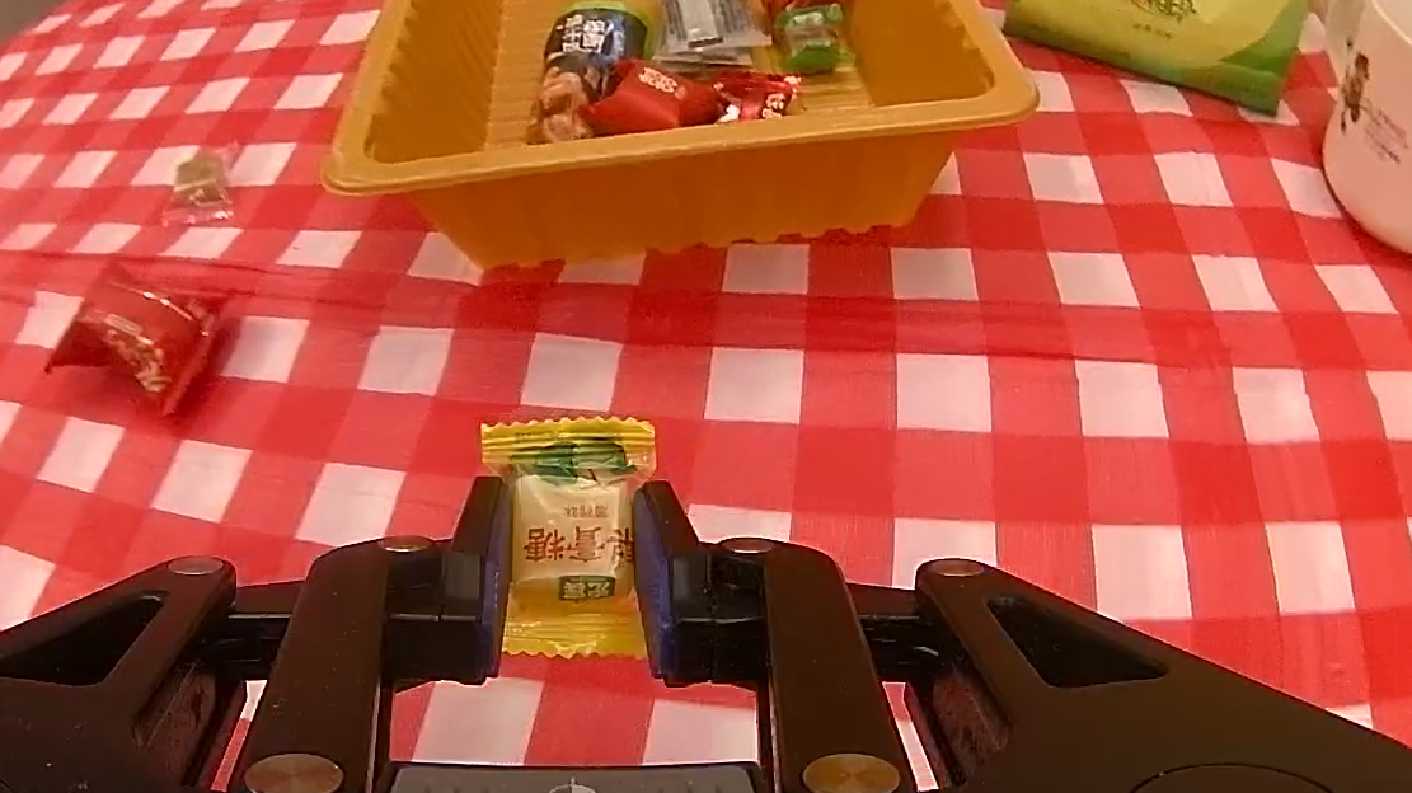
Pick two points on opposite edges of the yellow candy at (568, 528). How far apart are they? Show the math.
Real size ~ 3.7 cm
Edge pixels: (568, 418), (568, 658)
Apparent size = 658 - 418 = 240 px
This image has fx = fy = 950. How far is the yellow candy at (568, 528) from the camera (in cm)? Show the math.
Distance = focal length * real size / apparent size = 950 * 3.7 / 240 = 14.6 cm
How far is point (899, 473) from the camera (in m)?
0.25
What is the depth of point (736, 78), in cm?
37.3
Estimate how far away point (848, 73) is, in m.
0.38
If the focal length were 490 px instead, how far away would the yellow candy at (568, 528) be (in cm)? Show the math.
Distance = focal length * real size / apparent size = 490 * 3.7 / 240 = 7.6 cm
